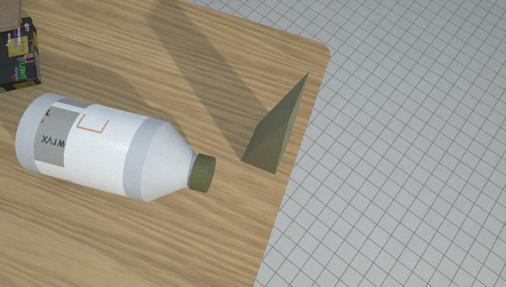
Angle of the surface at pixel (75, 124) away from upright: 87°
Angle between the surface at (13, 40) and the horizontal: 0°
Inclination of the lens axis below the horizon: 66°
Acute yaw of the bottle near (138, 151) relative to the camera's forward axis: 80°
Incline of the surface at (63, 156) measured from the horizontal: 42°
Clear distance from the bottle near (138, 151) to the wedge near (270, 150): 3 cm
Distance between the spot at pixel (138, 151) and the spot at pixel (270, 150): 10 cm
